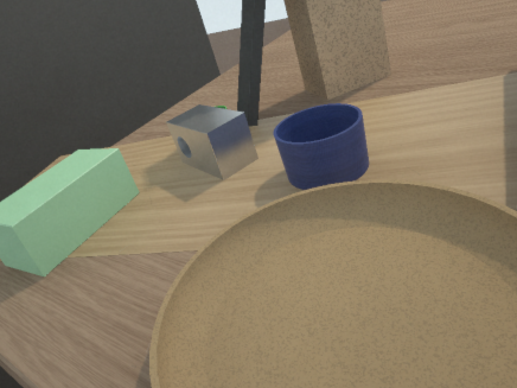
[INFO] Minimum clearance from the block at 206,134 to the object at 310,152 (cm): 4
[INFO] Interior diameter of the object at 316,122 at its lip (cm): 6
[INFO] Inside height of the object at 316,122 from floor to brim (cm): 4
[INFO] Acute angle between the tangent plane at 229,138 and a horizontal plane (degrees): 90
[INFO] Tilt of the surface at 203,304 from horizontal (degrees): 35
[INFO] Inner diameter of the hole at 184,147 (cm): 2
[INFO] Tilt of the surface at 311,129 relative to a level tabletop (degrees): 88
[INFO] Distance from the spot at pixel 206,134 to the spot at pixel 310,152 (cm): 9
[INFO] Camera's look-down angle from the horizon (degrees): 30
